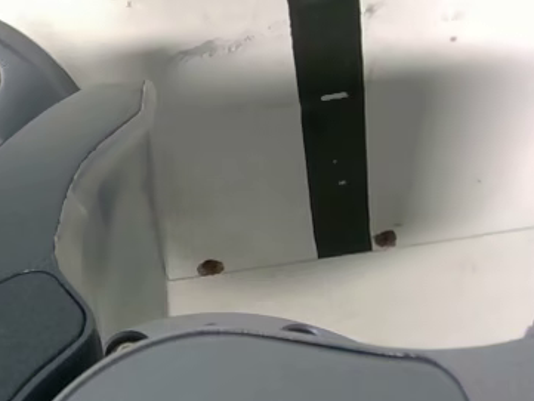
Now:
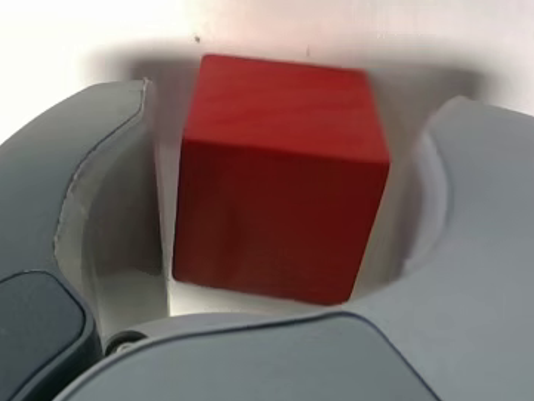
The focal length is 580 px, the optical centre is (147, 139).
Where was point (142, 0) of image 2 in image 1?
out of view
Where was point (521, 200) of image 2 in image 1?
out of view
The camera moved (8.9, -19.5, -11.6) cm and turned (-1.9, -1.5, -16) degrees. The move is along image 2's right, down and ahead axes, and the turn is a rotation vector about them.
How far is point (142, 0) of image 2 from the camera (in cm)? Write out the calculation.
In image 1: out of view, so can't triangulate
Depth ≈ 13.9 cm
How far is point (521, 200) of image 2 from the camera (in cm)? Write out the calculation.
In image 1: out of view, so can't triangulate
Depth ≈ 7.3 cm
